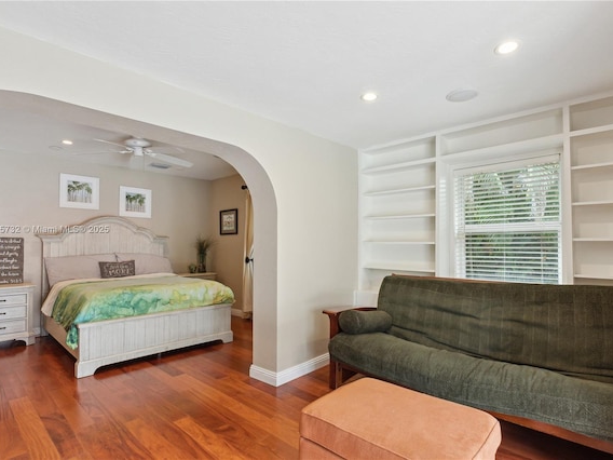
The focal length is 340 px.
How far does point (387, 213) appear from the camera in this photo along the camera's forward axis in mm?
3973

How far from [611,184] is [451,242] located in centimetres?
133

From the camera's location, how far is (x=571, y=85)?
2.41 meters

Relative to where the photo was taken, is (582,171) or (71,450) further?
(582,171)

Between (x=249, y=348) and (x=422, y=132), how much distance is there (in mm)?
3128

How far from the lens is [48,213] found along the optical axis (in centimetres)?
479

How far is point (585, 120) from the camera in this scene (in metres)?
2.75

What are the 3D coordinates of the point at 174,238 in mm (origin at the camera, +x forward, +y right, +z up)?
(6095, -2328, -143)

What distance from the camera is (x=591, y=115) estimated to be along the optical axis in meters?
2.73

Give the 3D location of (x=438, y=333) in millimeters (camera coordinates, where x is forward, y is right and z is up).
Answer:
(2635, 1036, -805)

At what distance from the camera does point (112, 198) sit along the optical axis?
5360 millimetres

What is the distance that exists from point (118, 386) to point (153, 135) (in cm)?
218

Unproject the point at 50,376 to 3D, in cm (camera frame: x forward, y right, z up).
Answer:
(326, -239, -137)

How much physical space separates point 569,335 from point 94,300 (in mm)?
4000

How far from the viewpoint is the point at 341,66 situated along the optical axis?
2.17 meters

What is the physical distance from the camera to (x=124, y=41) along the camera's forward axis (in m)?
1.93

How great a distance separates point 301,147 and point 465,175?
169 cm

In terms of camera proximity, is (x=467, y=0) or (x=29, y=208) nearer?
(x=467, y=0)

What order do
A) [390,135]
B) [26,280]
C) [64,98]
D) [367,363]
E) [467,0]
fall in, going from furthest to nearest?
[26,280] > [390,135] > [367,363] > [64,98] > [467,0]

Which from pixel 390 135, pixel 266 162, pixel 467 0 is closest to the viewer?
pixel 467 0

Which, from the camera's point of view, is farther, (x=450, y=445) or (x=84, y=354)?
(x=84, y=354)

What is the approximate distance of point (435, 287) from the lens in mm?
2817

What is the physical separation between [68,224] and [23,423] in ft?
10.8
